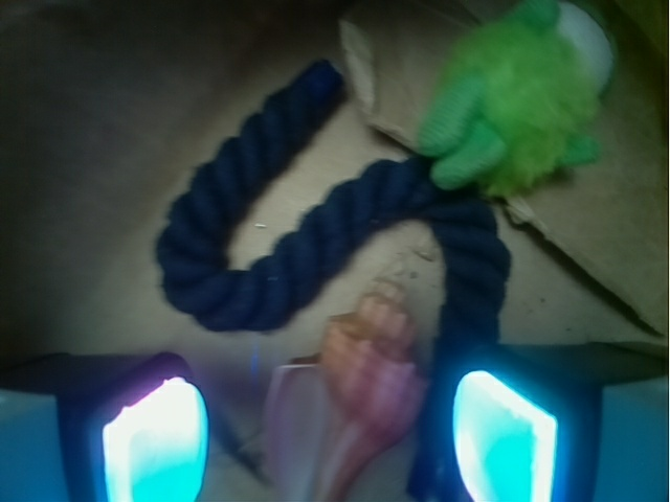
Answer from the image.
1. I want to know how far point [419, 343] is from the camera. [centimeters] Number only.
9.7
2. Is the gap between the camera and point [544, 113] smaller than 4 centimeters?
no
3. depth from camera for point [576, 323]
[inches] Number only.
3.7
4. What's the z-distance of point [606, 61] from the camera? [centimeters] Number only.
8.0
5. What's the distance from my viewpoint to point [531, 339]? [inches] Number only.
3.7
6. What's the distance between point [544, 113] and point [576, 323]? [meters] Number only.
0.059
